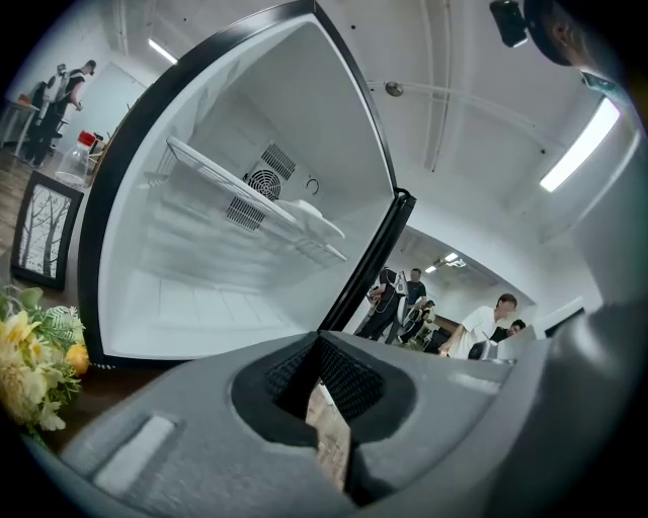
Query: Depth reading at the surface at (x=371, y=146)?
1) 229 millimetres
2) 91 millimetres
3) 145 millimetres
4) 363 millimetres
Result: 1)
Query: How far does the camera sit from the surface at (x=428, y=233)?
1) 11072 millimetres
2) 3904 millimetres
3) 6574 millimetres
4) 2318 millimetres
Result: 4)
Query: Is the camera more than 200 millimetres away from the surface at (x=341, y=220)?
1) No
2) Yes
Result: 2)
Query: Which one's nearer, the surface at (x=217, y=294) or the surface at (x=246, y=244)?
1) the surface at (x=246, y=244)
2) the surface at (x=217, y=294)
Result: 2)
